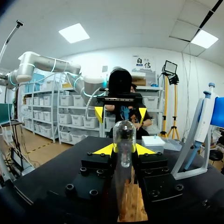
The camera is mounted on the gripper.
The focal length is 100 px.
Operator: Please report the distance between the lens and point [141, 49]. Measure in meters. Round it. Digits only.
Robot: 2.17
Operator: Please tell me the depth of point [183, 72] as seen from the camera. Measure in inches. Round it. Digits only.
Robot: 76
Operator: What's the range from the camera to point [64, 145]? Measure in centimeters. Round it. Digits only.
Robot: 212
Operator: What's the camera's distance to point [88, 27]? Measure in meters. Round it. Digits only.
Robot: 1.50
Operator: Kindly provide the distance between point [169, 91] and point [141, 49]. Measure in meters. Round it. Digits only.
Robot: 1.35
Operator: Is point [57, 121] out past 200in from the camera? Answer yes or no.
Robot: No
